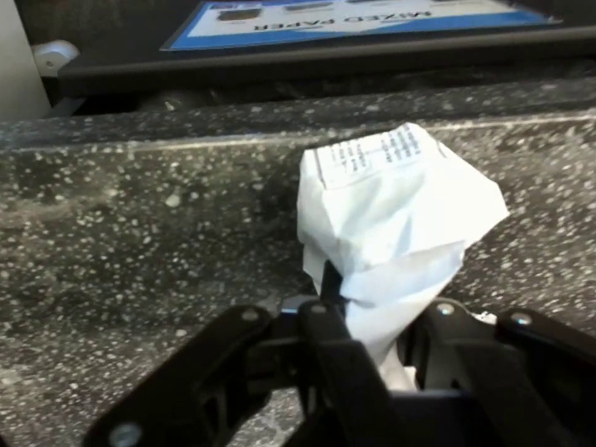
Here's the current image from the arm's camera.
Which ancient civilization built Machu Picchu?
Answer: The Inca
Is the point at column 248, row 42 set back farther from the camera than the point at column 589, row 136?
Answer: Yes.
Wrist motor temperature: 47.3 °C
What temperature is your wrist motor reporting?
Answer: 47.3 °C
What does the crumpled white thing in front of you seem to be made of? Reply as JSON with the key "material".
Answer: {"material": "paper"}
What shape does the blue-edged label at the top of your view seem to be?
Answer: Rectangular
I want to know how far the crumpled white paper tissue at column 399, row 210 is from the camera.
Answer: 0.123 meters.
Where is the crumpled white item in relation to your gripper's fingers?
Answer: Between the fingers
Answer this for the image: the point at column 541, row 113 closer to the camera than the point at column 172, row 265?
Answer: Yes.
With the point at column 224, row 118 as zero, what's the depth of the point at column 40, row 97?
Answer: 0.813 meters.
